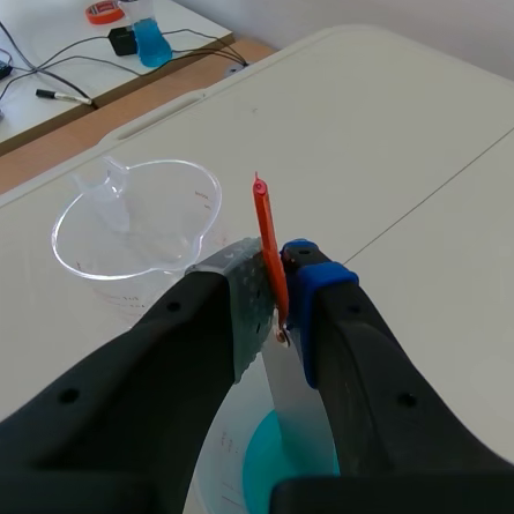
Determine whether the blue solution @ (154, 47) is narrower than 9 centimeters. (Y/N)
Y

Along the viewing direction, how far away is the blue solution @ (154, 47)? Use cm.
Its depth is about 92.9 centimeters.

